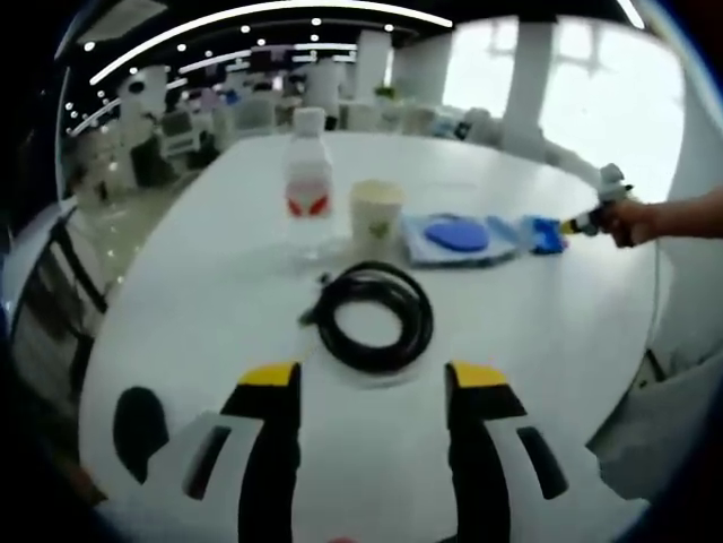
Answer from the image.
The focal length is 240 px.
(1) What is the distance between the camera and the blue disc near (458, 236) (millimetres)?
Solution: It's 338 millimetres away.
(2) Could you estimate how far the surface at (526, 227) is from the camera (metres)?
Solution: The camera is 0.358 metres from the surface at (526, 227).
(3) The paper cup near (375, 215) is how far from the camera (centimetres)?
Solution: Around 26.1 centimetres.
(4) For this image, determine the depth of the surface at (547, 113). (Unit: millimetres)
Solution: That's 1735 millimetres.
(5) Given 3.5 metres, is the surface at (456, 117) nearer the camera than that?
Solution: Yes.
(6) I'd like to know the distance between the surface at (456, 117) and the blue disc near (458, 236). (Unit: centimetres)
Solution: Around 301.6 centimetres.
